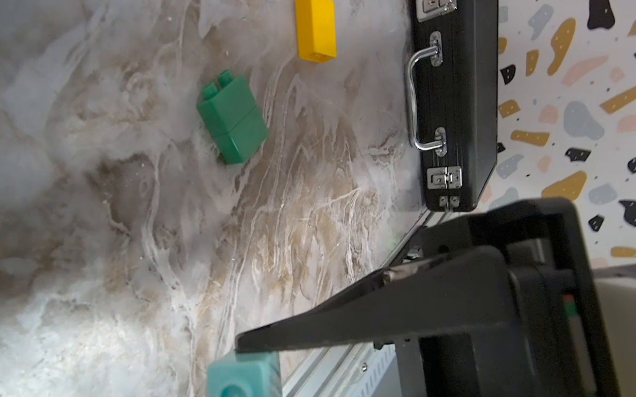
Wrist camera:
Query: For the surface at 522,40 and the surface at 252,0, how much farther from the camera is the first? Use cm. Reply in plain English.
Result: Just about 39 cm.
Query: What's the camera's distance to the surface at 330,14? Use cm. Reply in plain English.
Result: Roughly 28 cm.
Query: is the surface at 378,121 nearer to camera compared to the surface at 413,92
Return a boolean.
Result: true
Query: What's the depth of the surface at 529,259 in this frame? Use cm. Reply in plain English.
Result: The depth is 11 cm.
